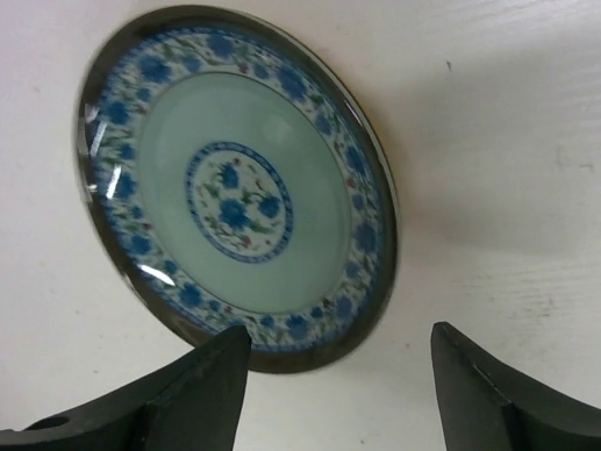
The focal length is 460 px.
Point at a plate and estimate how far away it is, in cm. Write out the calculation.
Pixel: (238, 185)
Opposite edges: (124, 27), (353, 347)
Size in the image = sqrt((353 - 124)^2 + (347 - 27)^2) = 393 px
Actual size: about 14.6 cm
Distance from the camera = focal length * actual size / size in the image = 460 * 14.6 / 393 = 17.1 cm
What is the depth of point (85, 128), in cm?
19.0
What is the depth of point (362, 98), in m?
0.162
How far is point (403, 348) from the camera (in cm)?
20.6
